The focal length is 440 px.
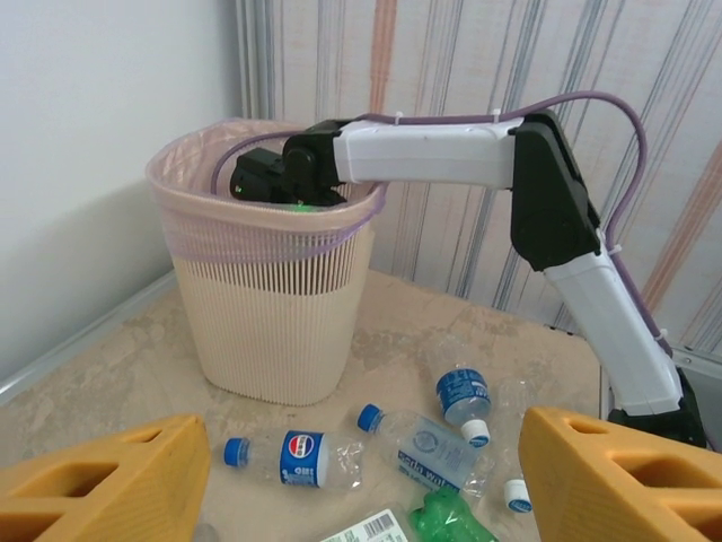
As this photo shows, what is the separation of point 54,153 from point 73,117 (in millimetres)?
58

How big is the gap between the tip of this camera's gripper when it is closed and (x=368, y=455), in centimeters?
48.0

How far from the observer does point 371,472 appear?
51.6 centimetres

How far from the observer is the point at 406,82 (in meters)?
0.737

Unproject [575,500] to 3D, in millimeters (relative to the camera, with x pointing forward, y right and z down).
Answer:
(71, 36, 38)

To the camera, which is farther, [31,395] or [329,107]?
[329,107]

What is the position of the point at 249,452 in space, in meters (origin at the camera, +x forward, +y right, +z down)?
(0.497, -0.121, 0.209)

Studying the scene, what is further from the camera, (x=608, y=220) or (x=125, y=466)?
(x=608, y=220)

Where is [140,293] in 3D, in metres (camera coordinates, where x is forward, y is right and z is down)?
(0.782, -0.386, 0.044)

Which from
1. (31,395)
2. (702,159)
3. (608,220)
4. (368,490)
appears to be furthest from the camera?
(608,220)

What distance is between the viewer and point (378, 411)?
0.541m

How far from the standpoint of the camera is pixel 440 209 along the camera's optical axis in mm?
819

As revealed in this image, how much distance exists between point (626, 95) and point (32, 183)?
2.761 ft

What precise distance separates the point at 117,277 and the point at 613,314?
768 mm

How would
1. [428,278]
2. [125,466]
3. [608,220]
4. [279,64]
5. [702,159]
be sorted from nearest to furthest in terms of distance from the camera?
[125,466] < [702,159] < [608,220] < [279,64] < [428,278]

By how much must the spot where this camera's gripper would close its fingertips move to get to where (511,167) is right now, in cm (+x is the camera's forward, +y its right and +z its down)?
(29.3, 13.6, -12.3)

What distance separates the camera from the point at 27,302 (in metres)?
0.649

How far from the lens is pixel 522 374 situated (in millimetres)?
665

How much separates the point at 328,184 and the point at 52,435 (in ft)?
1.471

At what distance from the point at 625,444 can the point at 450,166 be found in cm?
36.0

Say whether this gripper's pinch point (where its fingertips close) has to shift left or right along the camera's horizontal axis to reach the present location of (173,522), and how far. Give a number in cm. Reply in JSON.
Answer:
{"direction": "left", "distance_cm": 3.4}

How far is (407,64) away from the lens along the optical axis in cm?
72.2

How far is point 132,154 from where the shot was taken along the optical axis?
73.4 centimetres

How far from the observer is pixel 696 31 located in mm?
553

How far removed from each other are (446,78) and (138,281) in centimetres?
66.2

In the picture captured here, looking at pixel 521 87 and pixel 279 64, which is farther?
pixel 279 64

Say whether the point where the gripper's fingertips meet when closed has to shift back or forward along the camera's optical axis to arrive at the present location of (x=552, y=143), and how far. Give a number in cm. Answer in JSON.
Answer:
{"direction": "forward", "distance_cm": 26.9}
